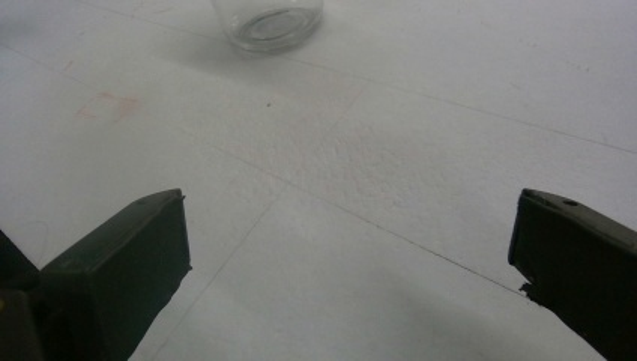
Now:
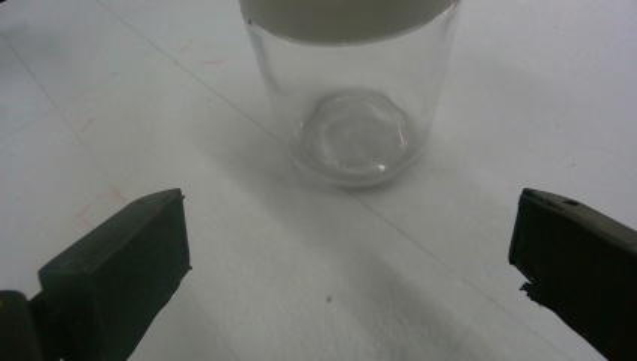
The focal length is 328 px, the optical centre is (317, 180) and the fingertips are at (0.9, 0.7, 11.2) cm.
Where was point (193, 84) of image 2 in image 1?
[150, 26]
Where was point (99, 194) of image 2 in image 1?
[92, 98]
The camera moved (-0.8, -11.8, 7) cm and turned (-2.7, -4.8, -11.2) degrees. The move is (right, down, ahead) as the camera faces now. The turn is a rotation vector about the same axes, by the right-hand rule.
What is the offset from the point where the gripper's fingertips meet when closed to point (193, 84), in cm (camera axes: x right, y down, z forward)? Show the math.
Same point in image 1: (150, 26)
Lens distortion: small
Corrected for the turn = (150, 26) rotated by (2.7, 4.8, 11.2) degrees = (213, -14)
Disparity in y = -14 - 84 = -98 px
Pixels from centre = -14 - 180 = -194 px
Depth = (focal length · move down - pixels from centre · move ahead) / disparity = (328 · (-11.8) - (-194) · 7) / (-98) = (-3870.4 - (-1358)) / (-98) = -2512.4 / (-98) = 25.6 cm
Right of the camera = (x - centre x) · depth / focal length = (193 - 317) · 25.6 / 328 = -9.7 cm
Down from the camera = (y - centre y) · depth / focal length = (84 - 180) · 25.6 / 328 = -7.5 cm
From the fingertips = (right, down, depth) - fingertips = (-9.7, -7.5, 25.6) - (0.9, 0.7, 11.2) = (-10.6, -8.2, 14.4) cm
Would closing now pinch that exact spot? no
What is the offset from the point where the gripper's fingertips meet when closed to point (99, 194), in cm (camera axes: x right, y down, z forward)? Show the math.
Same point in image 1: (92, 98)
Lens distortion: small
Corrected for the turn = (92, 98) rotated by (2.7, 4.8, 11.2) degrees = (148, 48)
Disparity in y = 48 - 194 = -146 px
Pixels from centre = 48 - 180 = -132 px
Depth = (focal length · move down - pixels from centre · move ahead) / disparity = (328 · (-11.8) - (-132) · 7) / (-146) = (-3870.4 - (-924)) / (-146) = -2946.4 / (-146) = 20.2 cm
Right of the camera ≈ -13.6 cm
Down from the camera ≈ 0.9 cm
From the fingertips = (right, down, depth) - fingertips = (-13.6, 0.9, 20.2) - (0.9, 0.7, 11.2) = (-14.5, 0.2, 9.0) cm
Would closing now pinch that exact spot? no
